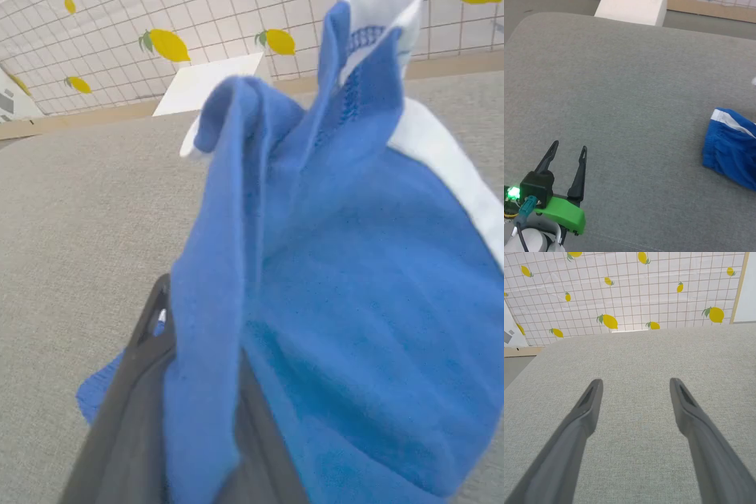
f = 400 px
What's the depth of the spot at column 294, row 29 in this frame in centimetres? 79.7
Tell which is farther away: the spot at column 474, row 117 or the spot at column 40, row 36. spot at column 40, row 36
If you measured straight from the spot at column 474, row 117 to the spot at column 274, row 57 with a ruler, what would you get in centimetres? 65.0
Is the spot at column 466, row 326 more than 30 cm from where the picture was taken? no
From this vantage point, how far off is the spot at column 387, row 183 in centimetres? 14.4
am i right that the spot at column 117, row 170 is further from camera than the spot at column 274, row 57 no
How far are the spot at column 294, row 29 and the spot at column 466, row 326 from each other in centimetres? 79.6
